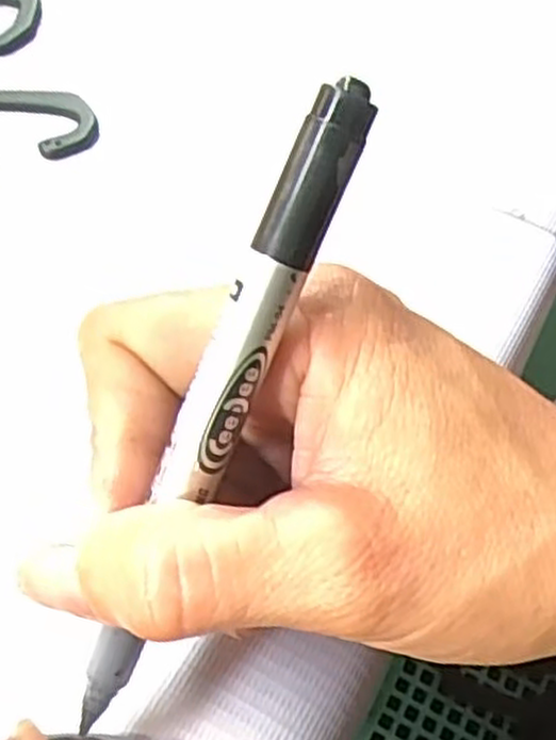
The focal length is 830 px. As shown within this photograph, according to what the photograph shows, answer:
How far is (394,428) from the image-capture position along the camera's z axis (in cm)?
13.0

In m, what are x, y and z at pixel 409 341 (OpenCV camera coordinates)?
(0.021, -0.005, 0.137)

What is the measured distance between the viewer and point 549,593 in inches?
5.07

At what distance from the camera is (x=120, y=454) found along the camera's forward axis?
0.14 meters

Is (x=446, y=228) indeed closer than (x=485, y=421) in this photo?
No

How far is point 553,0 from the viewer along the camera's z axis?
1077mm

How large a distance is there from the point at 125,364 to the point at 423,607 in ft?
0.21

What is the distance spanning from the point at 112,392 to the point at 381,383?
4.6cm

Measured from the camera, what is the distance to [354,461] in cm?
13.2

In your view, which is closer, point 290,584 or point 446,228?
point 290,584

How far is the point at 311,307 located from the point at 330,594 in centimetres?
4.6

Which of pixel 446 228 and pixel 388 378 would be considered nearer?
pixel 388 378

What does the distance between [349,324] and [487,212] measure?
52.86 inches

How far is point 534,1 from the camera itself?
108.5 cm

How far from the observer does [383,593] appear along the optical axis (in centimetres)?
12.2

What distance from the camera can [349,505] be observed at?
126 millimetres

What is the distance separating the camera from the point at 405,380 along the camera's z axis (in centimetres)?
13.3

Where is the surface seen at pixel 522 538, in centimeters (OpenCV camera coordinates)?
(3.8, 2.6, 12.8)

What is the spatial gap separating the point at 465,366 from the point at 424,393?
0.01 metres

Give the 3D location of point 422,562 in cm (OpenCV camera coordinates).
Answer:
(2.2, 2.9, 12.4)

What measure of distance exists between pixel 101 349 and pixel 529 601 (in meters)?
0.08
